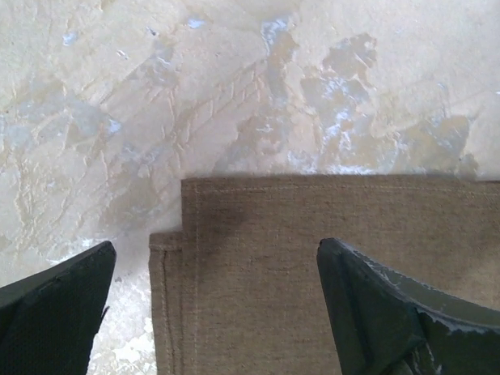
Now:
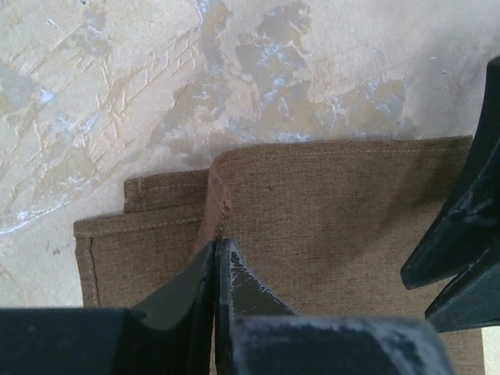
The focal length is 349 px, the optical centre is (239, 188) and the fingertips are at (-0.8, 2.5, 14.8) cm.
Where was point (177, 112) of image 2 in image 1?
[240, 144]
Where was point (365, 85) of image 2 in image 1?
[428, 120]
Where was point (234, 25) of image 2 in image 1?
[300, 58]
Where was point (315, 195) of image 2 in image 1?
[388, 229]
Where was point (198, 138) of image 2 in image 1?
[260, 171]
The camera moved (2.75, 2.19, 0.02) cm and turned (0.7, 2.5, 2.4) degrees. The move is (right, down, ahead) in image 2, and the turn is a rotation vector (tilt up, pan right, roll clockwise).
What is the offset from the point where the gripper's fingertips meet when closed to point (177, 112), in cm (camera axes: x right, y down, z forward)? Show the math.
Same point in image 1: (240, 144)
Lens distortion: small
Without the rotation = (240, 144) rotated by (-0.7, -2.5, -2.4) degrees = (223, 149)
Disparity in x = 223 − 177 = 46 px
Pixels from centre = 223 − 239 = -16 px
Depth = (focal length × move right − pixels from centre × move ahead) / disparity = (349 × 2.75 − (-16) × 0.02) / 46 = (959.75 − (-0.32)) / 46 = 960.07 / 46 = 20.9 cm
Right of the camera = (x − centre x) × depth / focal length = (177 − 239) × 20.9 / 349 = -3.7 cm
Down from the camera = (y − centre y) × depth / focal length = (112 − 188) × 20.9 / 349 = -4.6 cm
Offset = (right, down, depth) − fingertips = (-3.7, -4.6, 20.9) − (-0.8, 2.5, 14.8) = (-2.9, -7.1, 6.1) cm
Between the fingers? no
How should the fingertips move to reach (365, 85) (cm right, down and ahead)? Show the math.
Same point in image 1: (428, 120)
Lens distortion: small
Without the rotation = (428, 120) rotated by (-0.7, -2.5, -2.4) degrees = (406, 119)
Disparity in x = 406 − 365 = 41 px
Pixels from centre = 406 − 239 = 167 px
Depth = (focal length × move right − pixels from centre × move ahead) / disparity = (349 × 2.75 − 167 × 0.02) / 41 = (959.75 − 3.34) / 41 = 956.41 / 41 = 23.3 cm
Right of the camera = (x − centre x) × depth / focal length = (365 − 239) × 23.3 / 349 = 8.4 cm
Down from the camera = (y − centre y) × depth / focal length = (85 − 188) × 23.3 / 349 = -6.9 cm
Offset = (right, down, depth) − fingertips = (8.4, -6.9, 23.3) − (-0.8, 2.5, 14.8) = (9.2, -9.4, 8.5) cm
Between the fingers? no
